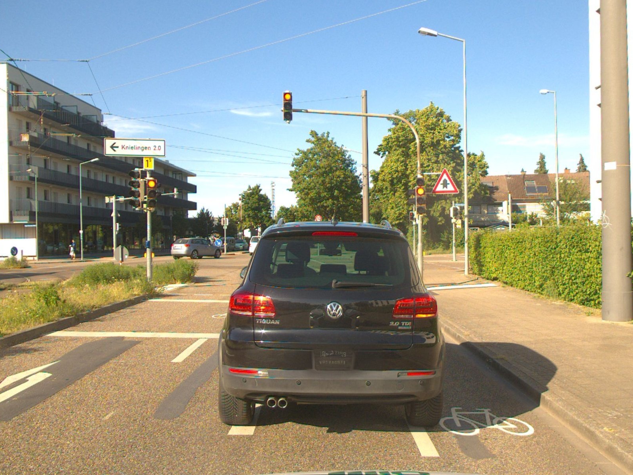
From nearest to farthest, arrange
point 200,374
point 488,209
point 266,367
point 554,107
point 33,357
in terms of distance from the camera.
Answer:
1. point 266,367
2. point 200,374
3. point 33,357
4. point 554,107
5. point 488,209

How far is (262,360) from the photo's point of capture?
4.80m

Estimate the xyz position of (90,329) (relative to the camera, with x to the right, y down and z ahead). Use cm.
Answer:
(-375, 145, 1079)

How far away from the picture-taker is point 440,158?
49039 mm

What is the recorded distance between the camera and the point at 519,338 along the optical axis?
9166 millimetres

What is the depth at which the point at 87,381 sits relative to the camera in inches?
274

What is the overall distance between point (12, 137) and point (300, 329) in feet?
196

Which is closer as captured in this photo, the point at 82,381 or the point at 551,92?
the point at 82,381

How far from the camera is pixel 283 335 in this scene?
15.2 ft

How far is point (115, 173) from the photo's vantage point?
79265 mm

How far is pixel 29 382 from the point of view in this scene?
22.5 feet

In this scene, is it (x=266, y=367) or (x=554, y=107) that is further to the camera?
(x=554, y=107)

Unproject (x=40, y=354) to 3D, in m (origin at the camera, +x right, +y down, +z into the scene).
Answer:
(-3.54, 1.44, 8.39)

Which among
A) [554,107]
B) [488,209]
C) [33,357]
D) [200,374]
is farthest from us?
[488,209]

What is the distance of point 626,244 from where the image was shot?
10.5m

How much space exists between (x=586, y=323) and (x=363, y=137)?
42313 mm

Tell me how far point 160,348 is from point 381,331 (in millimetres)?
5212

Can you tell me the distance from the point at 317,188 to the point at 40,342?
191 ft

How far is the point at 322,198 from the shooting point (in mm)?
69026

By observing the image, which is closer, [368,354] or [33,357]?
[368,354]

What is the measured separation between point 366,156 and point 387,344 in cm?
4758

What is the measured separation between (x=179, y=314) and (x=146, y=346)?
378 centimetres

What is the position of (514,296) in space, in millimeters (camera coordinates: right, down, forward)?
(4772, 1365, 15240)
